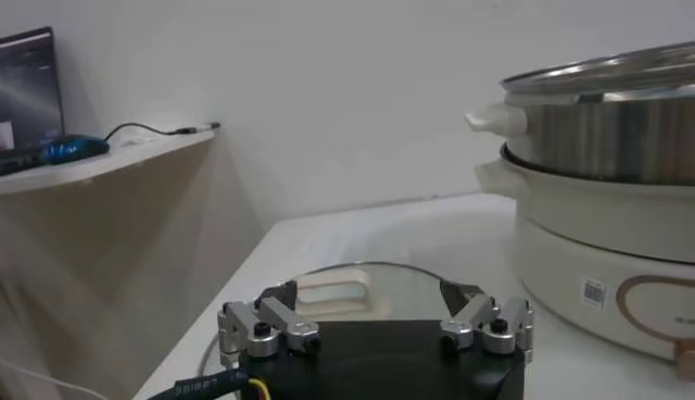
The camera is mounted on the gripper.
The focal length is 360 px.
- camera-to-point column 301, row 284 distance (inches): 13.7
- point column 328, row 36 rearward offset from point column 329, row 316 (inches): 11.6
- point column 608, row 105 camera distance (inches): 9.2
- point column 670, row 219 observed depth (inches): 9.1
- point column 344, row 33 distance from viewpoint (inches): 25.1
